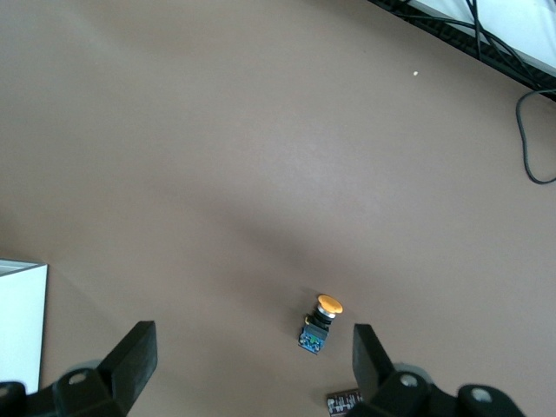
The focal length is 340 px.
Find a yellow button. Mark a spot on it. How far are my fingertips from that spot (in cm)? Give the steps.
Where the fingertips would meet: pixel (257, 332), depth ≈ 16.4 cm
Yellow button: pixel (328, 304), depth ≈ 48.7 cm
Ahead = object depth − fingertip depth = 48.7 − 16.4 = 32.3 cm
Right of the fingertips ≈ 8.1 cm
Down from the fingertips ≈ 7.7 cm
Total distance = √(ahead² + right² + down²) = √(32.3² + 8.1² + 7.7²) = 34.2 cm
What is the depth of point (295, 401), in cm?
52.4
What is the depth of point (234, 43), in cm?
50.4
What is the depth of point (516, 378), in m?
0.490
